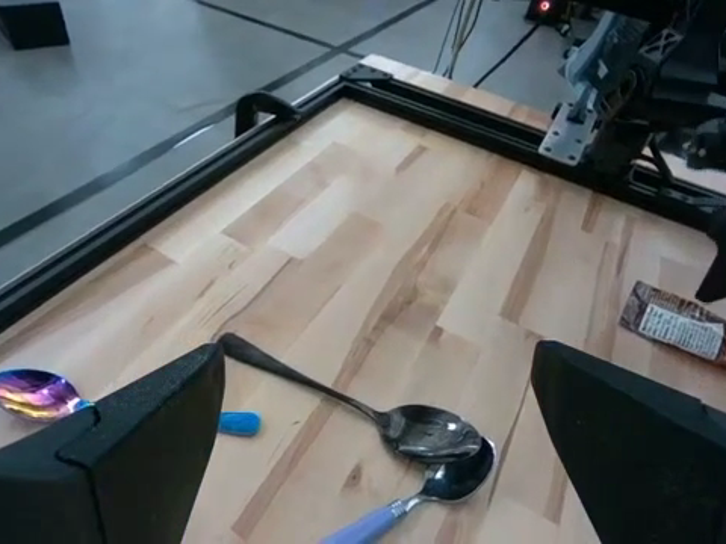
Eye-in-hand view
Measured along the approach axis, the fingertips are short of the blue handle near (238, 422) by 181 millimetres.
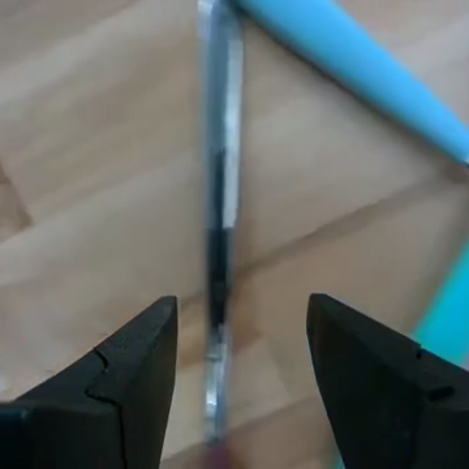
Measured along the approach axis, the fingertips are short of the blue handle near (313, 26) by 30 millimetres.
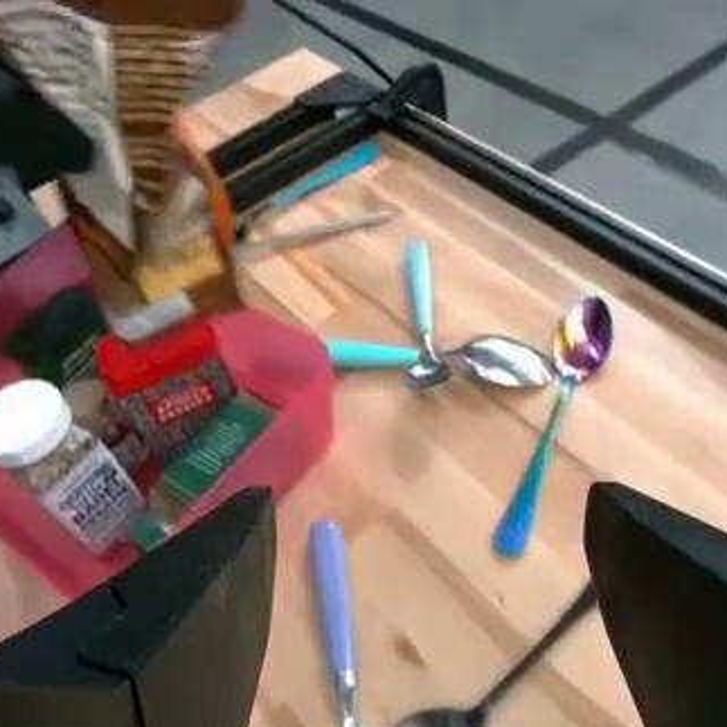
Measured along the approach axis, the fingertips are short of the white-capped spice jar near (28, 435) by 220 millimetres.
